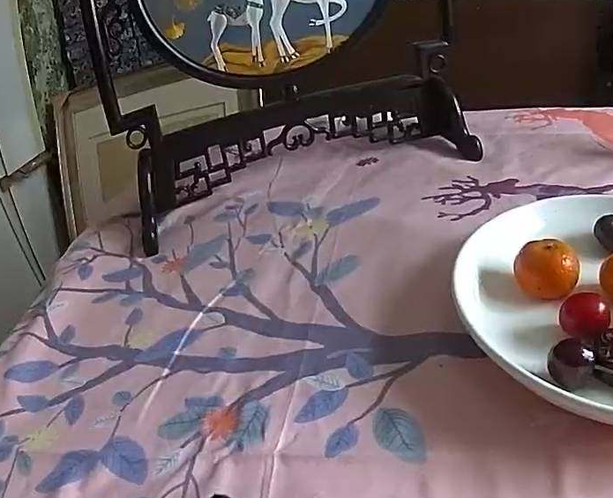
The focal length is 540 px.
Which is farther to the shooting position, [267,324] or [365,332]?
[267,324]

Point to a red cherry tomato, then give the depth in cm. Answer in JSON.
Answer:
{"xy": [585, 315], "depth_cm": 29.0}

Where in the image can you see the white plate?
[488,322]

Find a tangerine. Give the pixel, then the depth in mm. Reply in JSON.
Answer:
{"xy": [547, 267], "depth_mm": 330}

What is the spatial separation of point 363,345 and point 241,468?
0.117 meters

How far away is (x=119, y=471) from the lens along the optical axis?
30.2 cm

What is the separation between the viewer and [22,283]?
1.430m

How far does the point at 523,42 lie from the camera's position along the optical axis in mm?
1152

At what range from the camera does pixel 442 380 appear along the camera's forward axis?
12.13 inches

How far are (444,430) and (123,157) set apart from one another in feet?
4.487

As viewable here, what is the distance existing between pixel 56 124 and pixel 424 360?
4.823 feet

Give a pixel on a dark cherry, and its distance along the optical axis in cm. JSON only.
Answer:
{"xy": [571, 362], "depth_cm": 25.7}

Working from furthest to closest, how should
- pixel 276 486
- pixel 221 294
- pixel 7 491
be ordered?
pixel 221 294 → pixel 7 491 → pixel 276 486

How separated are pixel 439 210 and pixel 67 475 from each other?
37.5 cm

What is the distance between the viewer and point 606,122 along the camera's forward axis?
0.667m

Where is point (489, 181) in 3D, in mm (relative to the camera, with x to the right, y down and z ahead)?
(184, -73, 534)

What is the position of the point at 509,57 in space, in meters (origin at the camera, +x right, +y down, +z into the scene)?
(0.448, -0.471, 1.174)

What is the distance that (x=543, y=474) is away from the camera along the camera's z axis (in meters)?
0.234

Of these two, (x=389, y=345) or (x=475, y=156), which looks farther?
(x=475, y=156)

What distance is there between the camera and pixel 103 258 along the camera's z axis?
0.565 metres

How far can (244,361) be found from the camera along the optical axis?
1.199ft
